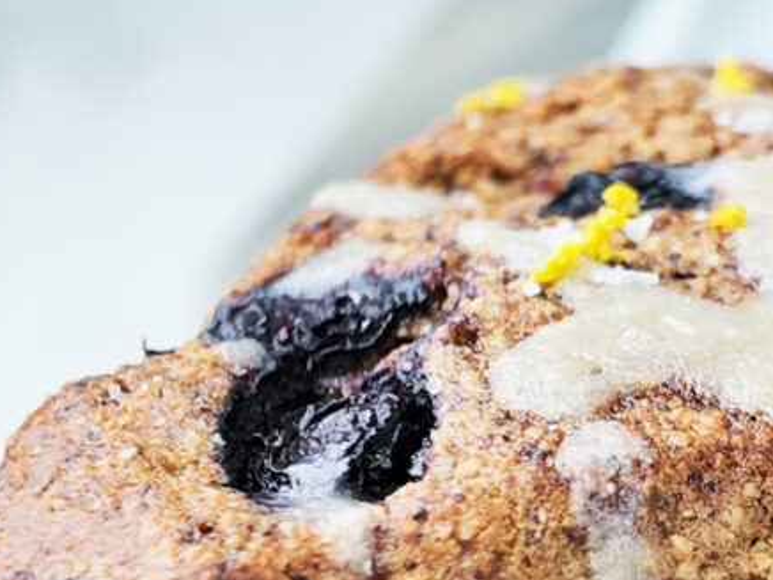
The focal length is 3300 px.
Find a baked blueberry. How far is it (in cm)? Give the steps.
Position in the image: (323, 321)
Opposite edges: (203, 339), (438, 290)
Apparent size = √((438 − 203)² + (339 − 290)²) = 240 px
Physical size ≈ 1.4 cm
Depth = focal length × physical size ÷ apparent size = 3300 × 1.4 ÷ 240 = 19.2 cm
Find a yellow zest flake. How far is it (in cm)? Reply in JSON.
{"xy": [594, 236], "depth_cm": 19.2}
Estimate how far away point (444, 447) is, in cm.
17.9
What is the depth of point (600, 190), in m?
0.198
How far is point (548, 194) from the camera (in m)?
0.202
